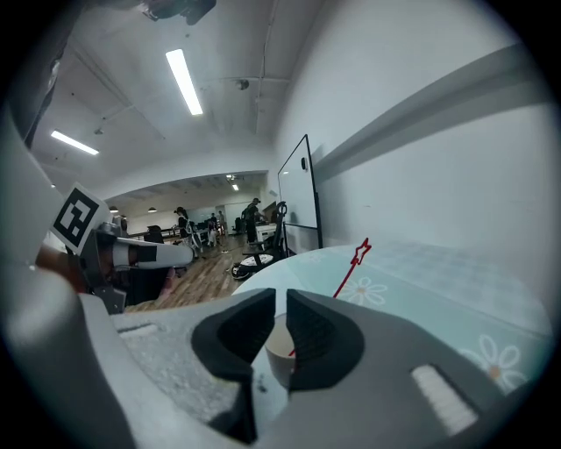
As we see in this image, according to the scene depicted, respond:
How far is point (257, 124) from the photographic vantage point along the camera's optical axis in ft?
8.859

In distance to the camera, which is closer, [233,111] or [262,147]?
[233,111]

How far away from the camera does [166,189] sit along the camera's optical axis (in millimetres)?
4137

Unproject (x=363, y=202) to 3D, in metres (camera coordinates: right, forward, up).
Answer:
(0.662, 0.970, 0.177)

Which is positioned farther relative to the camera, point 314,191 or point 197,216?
point 197,216

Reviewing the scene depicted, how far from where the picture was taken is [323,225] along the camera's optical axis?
1.648 metres

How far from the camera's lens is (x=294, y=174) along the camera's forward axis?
155.9 centimetres

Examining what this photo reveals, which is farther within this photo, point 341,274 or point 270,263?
point 270,263

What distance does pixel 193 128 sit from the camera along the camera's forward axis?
2.417 m

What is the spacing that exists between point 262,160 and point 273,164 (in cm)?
31.4

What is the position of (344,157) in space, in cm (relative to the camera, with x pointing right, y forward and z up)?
(57.7, 108.9, 61.7)

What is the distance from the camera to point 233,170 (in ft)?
9.764

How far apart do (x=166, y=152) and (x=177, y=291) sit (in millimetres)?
3313

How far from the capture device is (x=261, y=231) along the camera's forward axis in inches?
101.49

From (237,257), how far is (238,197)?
90.31 inches

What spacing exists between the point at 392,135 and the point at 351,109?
344 mm

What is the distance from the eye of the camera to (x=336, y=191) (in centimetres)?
129.9

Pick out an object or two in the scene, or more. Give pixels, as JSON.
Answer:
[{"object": "stick", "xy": [348, 274]}, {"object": "cup", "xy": [279, 351]}]
